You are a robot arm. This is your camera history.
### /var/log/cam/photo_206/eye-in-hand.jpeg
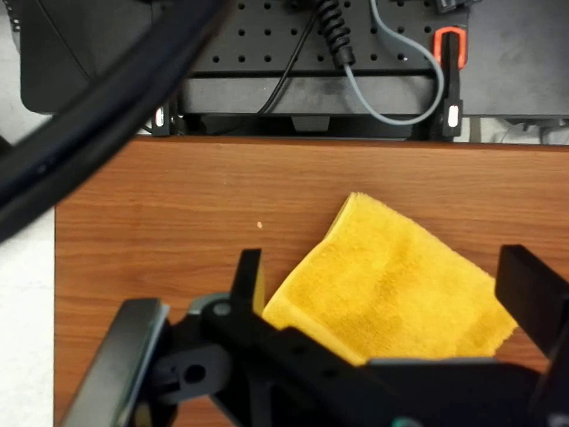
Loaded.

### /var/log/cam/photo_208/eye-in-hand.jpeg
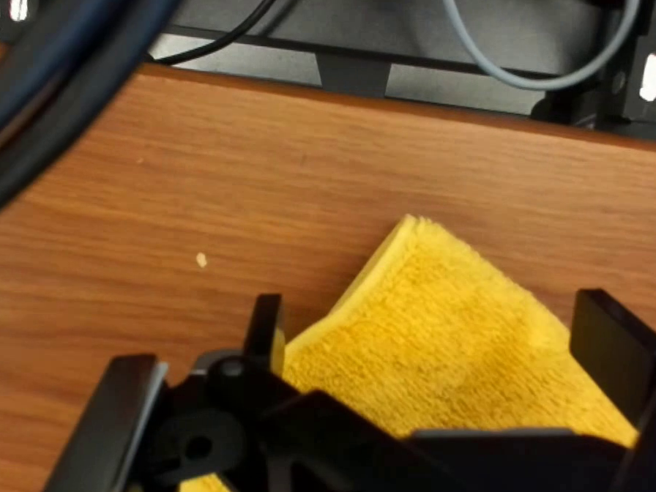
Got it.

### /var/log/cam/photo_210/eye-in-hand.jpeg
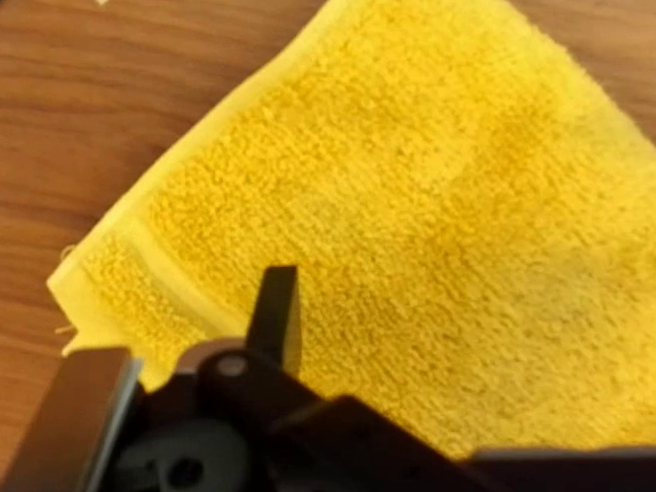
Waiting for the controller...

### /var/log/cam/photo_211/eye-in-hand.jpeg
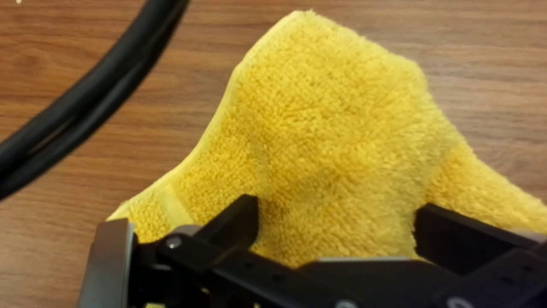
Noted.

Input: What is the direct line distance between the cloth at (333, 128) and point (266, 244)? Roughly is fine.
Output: about 60 mm
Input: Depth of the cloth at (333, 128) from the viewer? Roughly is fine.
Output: about 136 mm
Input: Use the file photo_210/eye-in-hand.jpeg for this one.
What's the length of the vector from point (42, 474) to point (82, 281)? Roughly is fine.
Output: about 136 mm
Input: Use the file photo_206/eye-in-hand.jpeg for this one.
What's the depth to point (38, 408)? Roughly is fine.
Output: about 1203 mm
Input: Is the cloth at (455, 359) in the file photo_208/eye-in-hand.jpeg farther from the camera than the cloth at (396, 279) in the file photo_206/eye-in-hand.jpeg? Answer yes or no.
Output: no
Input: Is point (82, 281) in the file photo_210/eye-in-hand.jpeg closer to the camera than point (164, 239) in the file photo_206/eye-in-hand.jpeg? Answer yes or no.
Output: yes
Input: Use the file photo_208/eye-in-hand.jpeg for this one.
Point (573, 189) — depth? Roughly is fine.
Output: about 222 mm
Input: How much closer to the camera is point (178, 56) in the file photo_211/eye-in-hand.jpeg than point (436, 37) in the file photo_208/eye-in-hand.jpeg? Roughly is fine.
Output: 88 mm
